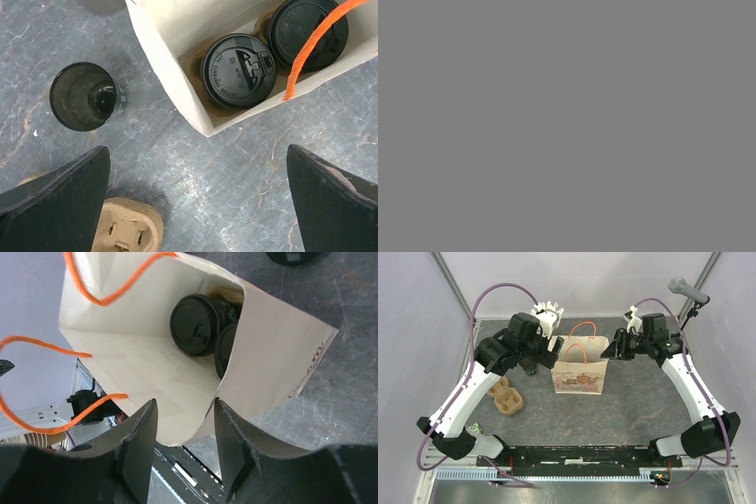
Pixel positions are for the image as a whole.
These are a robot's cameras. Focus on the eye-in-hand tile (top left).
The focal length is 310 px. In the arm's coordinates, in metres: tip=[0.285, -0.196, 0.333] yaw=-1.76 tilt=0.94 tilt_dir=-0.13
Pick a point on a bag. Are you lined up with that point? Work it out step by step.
Bag: at (164, 49)
Where the gripper would land, going straight down: (215, 136)
Error right in the image ≈ -0.028 m
Error up in the image ≈ 0.068 m
Image right, in the arm's axes = (cos(yaw), sin(yaw)) = (cos(-1.76), sin(-1.76)) = (-0.188, -0.982)
Image up, in the arm's axes = (-sin(yaw), cos(yaw)) = (0.982, -0.188)
Move = error right × image right + error up × image up = -0.028 × (-0.188, -0.982) + 0.068 × (0.982, -0.188) = (0.072, 0.015) m
Target = tip + move = (0.285, -0.196) + (0.072, 0.015) = (0.357, -0.181) m
Distance to move = √(0.072² + 0.015²) = 0.074 m
Lined up (within 0.02 m)? 0.074 ≥ 0.02, so no
